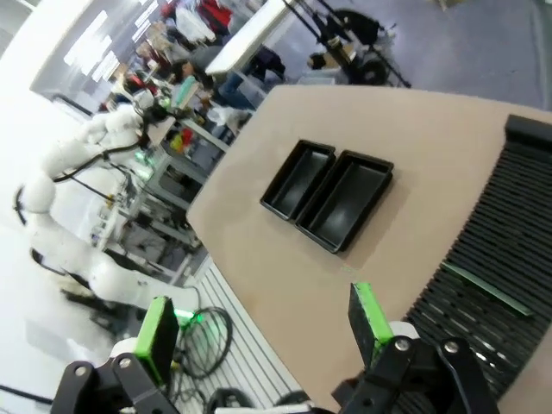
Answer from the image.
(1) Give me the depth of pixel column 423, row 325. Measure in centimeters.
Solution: 36
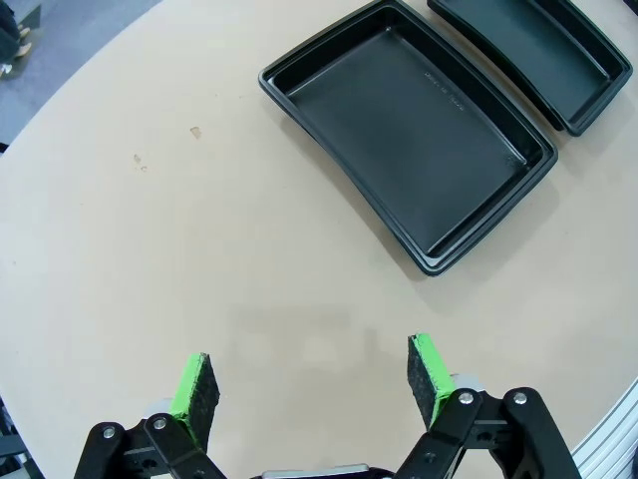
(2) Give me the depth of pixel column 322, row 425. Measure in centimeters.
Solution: 23
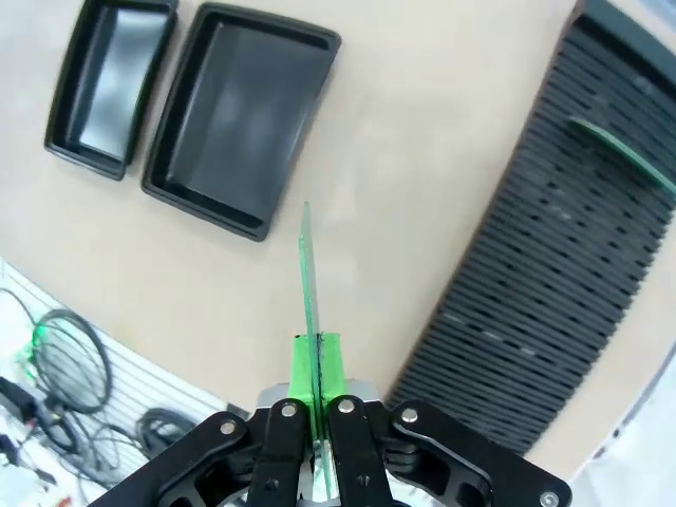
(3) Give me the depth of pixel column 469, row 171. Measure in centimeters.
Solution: 31
